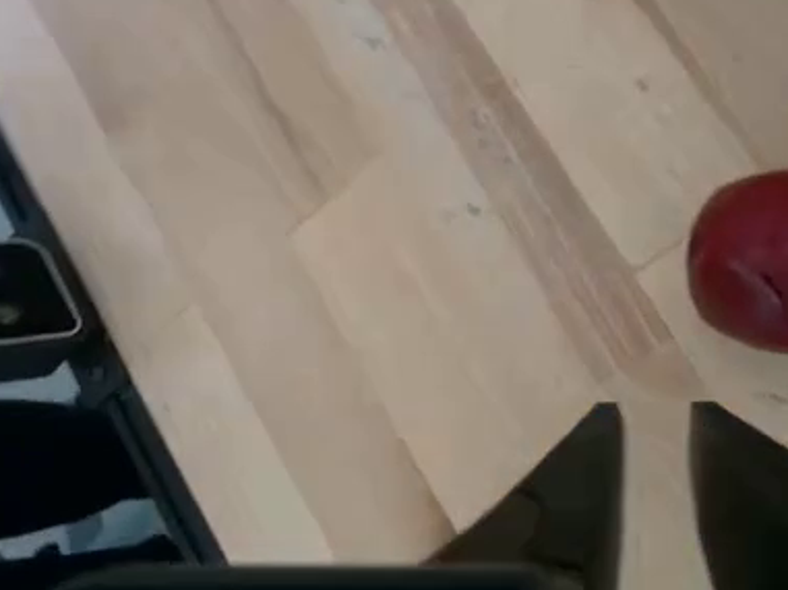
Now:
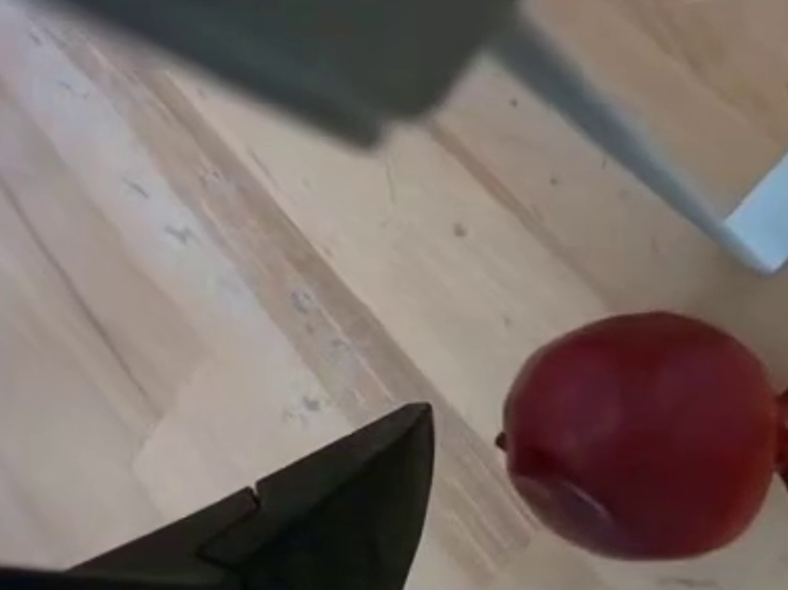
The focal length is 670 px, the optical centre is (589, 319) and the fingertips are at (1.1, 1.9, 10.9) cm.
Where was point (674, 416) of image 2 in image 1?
out of view
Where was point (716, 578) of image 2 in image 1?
out of view
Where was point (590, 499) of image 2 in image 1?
[771, 294]
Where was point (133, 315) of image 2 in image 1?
[312, 106]
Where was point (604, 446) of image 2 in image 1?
out of view
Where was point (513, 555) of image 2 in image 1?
[635, 360]
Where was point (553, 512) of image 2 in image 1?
[729, 304]
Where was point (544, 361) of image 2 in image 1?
[740, 190]
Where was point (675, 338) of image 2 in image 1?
out of view
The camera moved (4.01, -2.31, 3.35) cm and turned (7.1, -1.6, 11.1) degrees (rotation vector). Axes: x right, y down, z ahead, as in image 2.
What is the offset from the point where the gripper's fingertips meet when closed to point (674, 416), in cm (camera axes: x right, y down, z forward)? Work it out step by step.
Match in image 1: out of view, so can't triangulate
Estimated depth ~ 10.2 cm
Right of the camera = (x - centre x) * depth / focal length = (674 - 589) * 10.2 / 670 = 1.3 cm
Down from the camera = (y - centre y) * depth / focal length = (416 - 319) * 10.2 / 670 = 1.5 cm
Offset = (right, down, depth) - fingertips = (1.3, 1.5, 10.2) - (1.1, 1.9, 10.9) = (0.2, -0.4, -0.7) cm
Between the fingers? yes
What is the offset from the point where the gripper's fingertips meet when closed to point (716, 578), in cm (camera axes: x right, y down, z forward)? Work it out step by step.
Match in image 1: out of view, so can't triangulate
Estimated depth ~ 13.9 cm
Right of the camera = (x - centre x) * depth / focal length = (716 - 589) * 13.9 / 670 = 2.6 cm
Down from the camera = (y - centre y) * depth / focal length = (578 - 319) * 13.9 / 670 = 5.4 cm
Offset = (right, down, depth) - fingertips = (2.6, 5.4, 13.9) - (1.1, 1.9, 10.9) = (1.5, 3.5, 3.0) cm
Between the fingers? no
